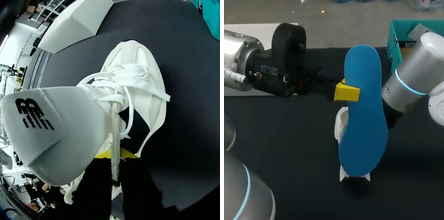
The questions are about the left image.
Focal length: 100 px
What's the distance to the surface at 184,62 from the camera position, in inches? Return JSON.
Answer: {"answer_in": 5.7}
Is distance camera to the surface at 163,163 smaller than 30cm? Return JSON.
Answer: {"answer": true}
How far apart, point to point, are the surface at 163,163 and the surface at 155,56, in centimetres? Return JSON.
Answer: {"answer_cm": 24.1}
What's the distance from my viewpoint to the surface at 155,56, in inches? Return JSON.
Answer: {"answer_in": 7.1}
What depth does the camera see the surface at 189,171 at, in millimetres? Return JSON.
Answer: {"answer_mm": 122}
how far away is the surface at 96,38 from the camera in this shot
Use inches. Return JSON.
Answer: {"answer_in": 11.2}
